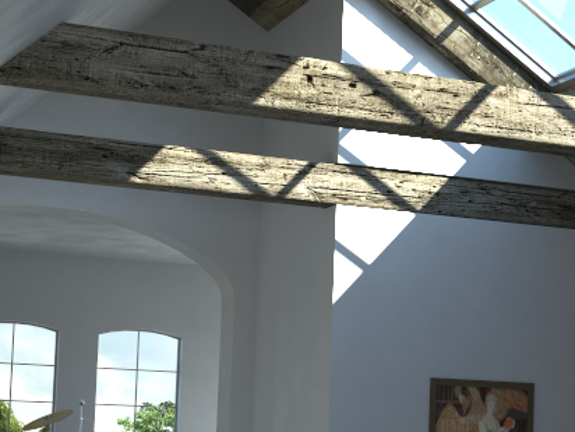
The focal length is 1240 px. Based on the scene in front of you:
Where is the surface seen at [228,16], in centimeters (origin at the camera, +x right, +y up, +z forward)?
(-42, 138, 876)

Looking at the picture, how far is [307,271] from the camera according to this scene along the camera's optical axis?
25.5 feet

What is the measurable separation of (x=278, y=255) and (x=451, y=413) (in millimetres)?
1584

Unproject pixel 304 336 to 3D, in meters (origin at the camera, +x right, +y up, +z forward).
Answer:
(0.11, -0.75, 7.72)

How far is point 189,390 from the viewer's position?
44.7ft

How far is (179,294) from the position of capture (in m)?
13.7

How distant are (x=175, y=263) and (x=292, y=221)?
230 inches

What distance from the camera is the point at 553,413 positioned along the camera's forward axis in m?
7.86

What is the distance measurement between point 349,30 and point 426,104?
2244 millimetres

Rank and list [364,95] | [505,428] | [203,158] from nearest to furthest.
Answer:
[364,95] < [203,158] < [505,428]

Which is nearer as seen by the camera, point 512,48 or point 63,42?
point 63,42

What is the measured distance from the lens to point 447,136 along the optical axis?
222 inches

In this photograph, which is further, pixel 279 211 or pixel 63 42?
pixel 279 211

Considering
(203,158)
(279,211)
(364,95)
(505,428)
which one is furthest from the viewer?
(279,211)

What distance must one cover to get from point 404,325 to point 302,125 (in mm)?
1496

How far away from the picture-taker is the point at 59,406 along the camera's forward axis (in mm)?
13057

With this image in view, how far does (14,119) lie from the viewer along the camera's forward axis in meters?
8.02

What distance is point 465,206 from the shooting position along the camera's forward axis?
7824 mm

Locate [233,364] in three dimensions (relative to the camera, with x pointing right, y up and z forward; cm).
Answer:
(-37, -101, 842)

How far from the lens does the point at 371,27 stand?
7.72 metres

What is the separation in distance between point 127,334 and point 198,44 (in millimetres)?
8762

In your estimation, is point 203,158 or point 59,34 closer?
point 59,34

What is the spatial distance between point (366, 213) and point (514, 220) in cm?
105
